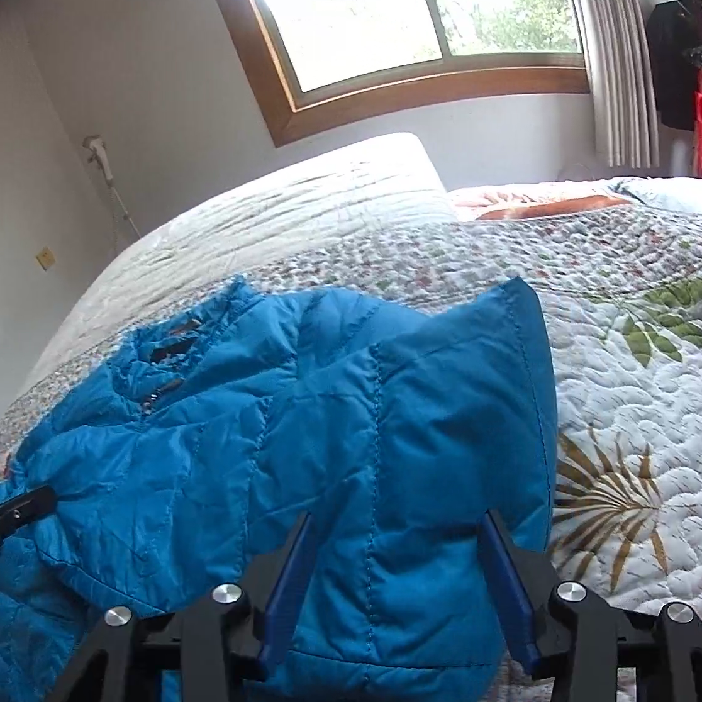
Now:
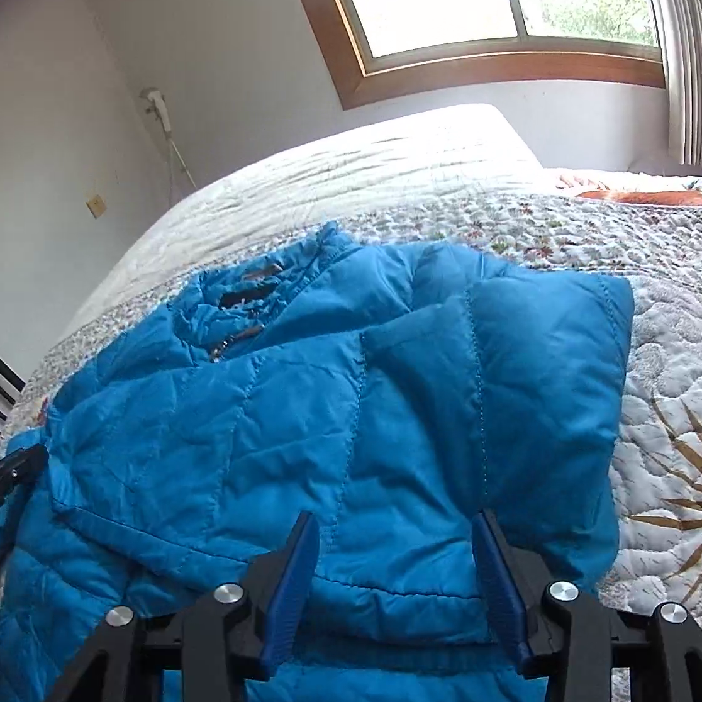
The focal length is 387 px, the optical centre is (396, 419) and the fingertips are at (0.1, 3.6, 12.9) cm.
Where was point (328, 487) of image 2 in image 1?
[236, 534]
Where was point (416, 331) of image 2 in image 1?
[300, 375]
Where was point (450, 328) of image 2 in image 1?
[327, 368]
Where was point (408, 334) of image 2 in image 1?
[294, 379]
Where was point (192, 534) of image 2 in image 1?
[139, 581]
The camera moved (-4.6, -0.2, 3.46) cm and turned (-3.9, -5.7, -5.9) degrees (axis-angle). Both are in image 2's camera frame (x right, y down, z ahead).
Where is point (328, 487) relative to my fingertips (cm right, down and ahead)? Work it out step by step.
Same point in image 1: (236, 534)
Lens distortion: too large to triangulate
Estimated depth ≈ 15.6 cm
Right of the camera = (x - centre x) * depth / focal length = (328 - 396) * 15.6 / 387 = -2.7 cm
Down from the camera = (y - centre y) * depth / focal length = (487 - 419) * 15.6 / 387 = 2.7 cm
Offset = (right, down, depth) - fingertips = (-2.7, 2.7, 15.6) - (0.1, 3.6, 12.9) = (-2.8, -0.9, 2.7) cm
Would the fingertips close on that exact spot? no
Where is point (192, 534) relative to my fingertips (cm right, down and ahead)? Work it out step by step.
Same point in image 1: (139, 581)
Lens distortion: too large to triangulate
Estimated depth ≈ 15.6 cm
Right of the camera ≈ -9.5 cm
Down from the camera ≈ 5.4 cm
Offset = (right, down, depth) - fingertips = (-9.5, 5.4, 15.6) - (0.1, 3.6, 12.9) = (-9.6, 1.8, 2.7) cm
Would the fingertips close on that exact spot? no
